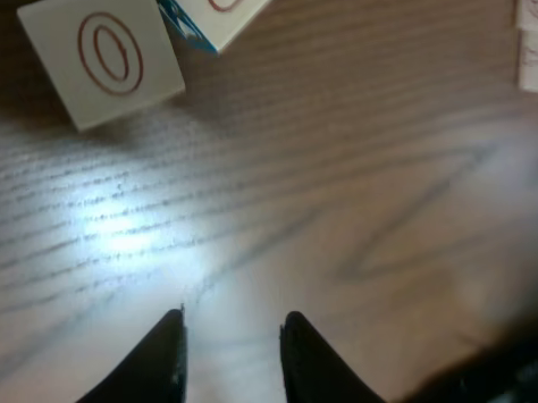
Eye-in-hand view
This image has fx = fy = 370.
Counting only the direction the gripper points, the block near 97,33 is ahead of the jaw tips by 0.023 m.
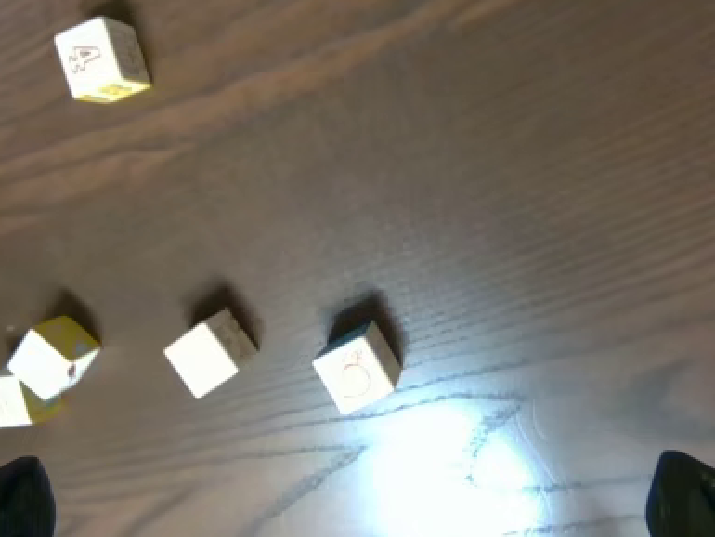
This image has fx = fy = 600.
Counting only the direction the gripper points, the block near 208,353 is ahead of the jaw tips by 0.189 m.
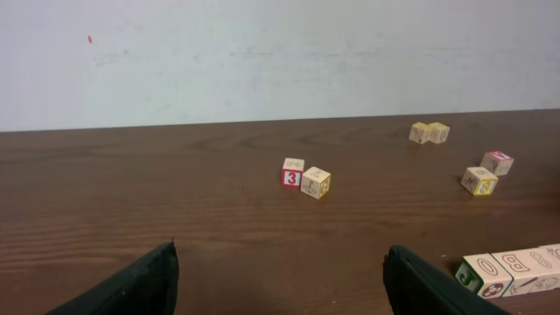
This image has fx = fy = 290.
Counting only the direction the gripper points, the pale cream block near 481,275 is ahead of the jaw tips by 0.115 m.
